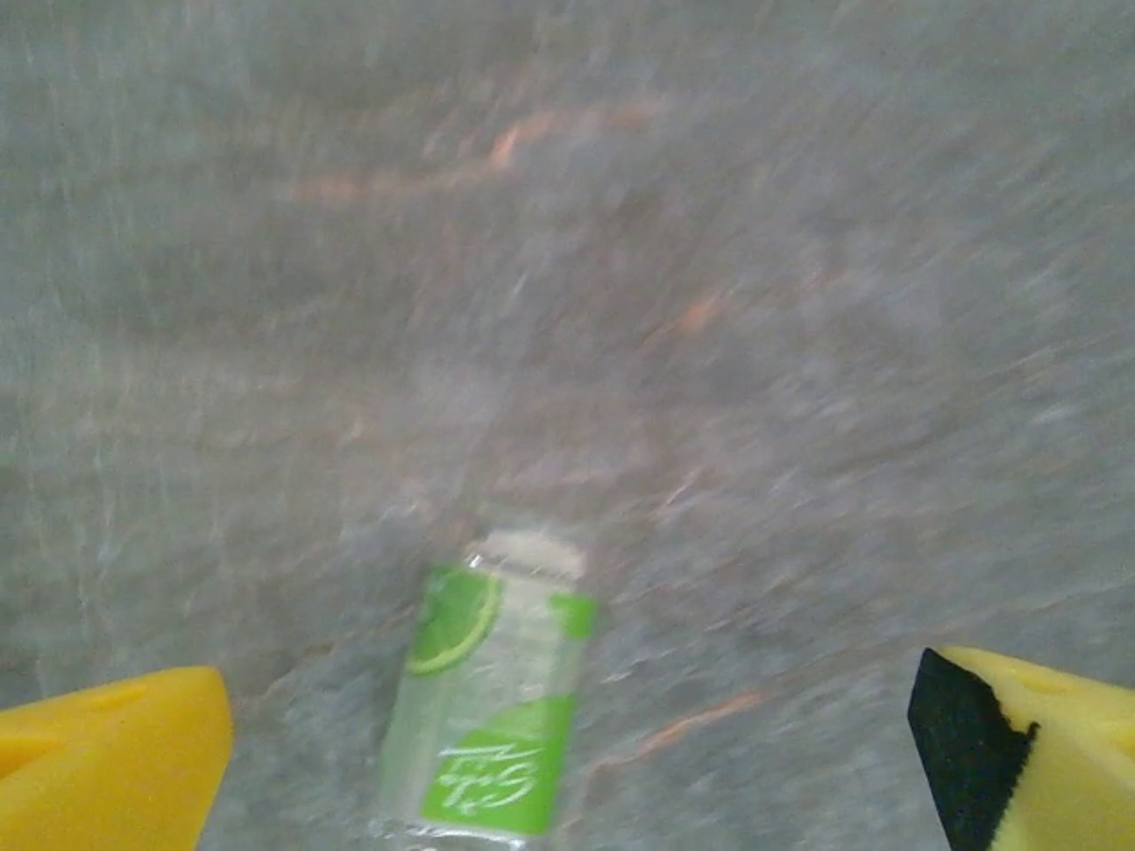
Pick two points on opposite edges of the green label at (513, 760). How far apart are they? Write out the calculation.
Physical span ≈ 3.6 cm
Edge pixels: (447, 748), (560, 769)
Span in pixels = sqrt((560 - 447)^2 + (769 - 748)^2) = 115 px
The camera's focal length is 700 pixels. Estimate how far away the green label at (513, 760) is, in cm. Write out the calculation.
Depth = focal length * physical span / span in pixels = 700 * 3.6 / 115 = 21.9 cm
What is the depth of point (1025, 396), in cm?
35.9
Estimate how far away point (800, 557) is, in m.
0.309
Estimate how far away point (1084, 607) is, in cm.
34.5
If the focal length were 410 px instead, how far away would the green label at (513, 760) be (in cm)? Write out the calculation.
Depth = focal length * physical span / span in pixels = 410 * 3.6 / 115 = 12.8 cm
